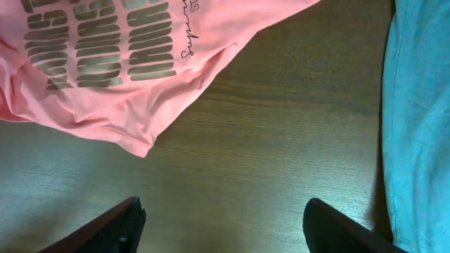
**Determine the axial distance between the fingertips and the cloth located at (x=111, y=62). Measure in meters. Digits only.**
0.238

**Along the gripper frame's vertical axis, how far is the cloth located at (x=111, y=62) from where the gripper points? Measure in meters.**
up 0.023

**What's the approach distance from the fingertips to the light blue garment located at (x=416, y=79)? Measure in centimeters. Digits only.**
19.3

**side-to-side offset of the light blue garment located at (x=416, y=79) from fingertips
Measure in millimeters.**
right 226

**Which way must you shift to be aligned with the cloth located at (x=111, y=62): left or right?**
left

